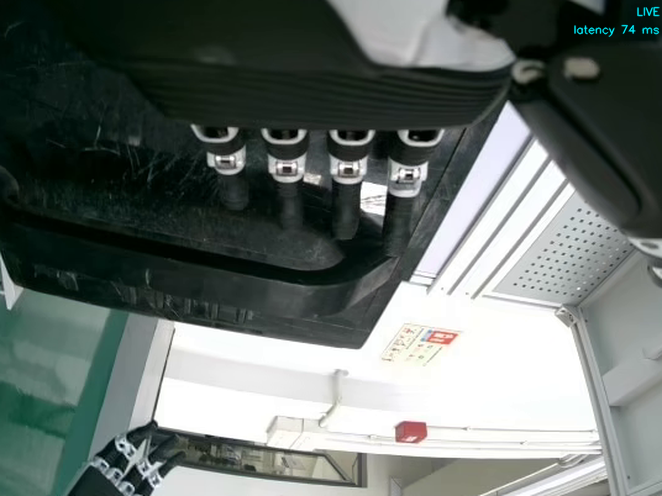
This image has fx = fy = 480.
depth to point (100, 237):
21.8 centimeters
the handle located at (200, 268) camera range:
22.5 centimeters
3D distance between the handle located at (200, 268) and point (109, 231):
4.9 centimeters
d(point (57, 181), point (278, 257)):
11.1 centimeters
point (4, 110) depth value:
16.9 centimeters
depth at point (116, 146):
18.6 centimeters
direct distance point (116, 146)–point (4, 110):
5.4 centimeters
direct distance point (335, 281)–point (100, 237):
11.7 centimeters
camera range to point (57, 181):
19.7 centimeters
